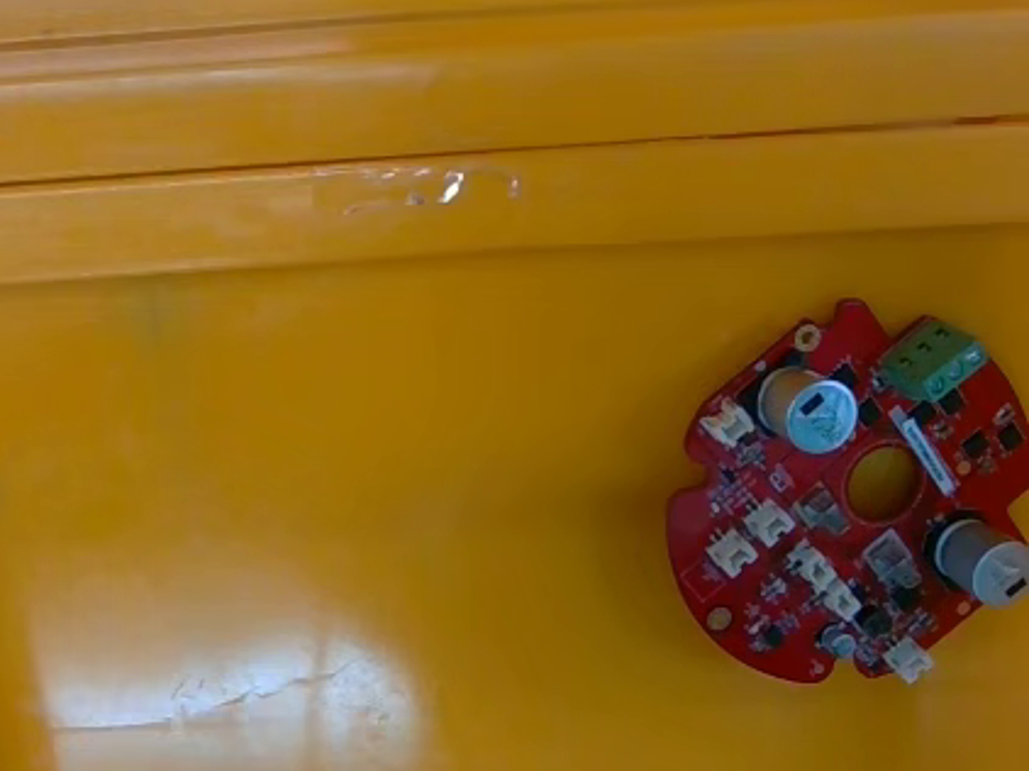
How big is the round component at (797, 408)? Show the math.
Real size ~ 2.0 cm
Edge pixels: (760, 396), (855, 428)
Size in the image = sqrt((855 - 760)**2 + (428 - 396)**2) = 100 px
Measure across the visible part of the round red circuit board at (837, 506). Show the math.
Real size ~ 7.4 cm
Edge pixels: (737, 660), (911, 394)
Size in the image = sqrt((911 - 737)**2 + (660 - 394)**2) = 318 px
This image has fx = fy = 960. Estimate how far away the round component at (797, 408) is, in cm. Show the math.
Depth = focal length * real size / size in the image = 960 * 2.0 / 100 = 19.2 cm
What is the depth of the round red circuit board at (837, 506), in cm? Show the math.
Depth = focal length * real size / size in the image = 960 * 7.4 / 318 = 22.3 cm
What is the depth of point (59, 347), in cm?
21.9
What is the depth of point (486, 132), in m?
0.141
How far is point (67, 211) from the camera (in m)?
0.144
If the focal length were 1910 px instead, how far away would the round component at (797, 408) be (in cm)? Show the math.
Depth = focal length * real size / size in the image = 1910 * 2.0 / 100 = 38.2 cm
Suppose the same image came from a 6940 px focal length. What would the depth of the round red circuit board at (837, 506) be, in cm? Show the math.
Depth = focal length * real size / size in the image = 6940 * 7.4 / 318 = 161.5 cm
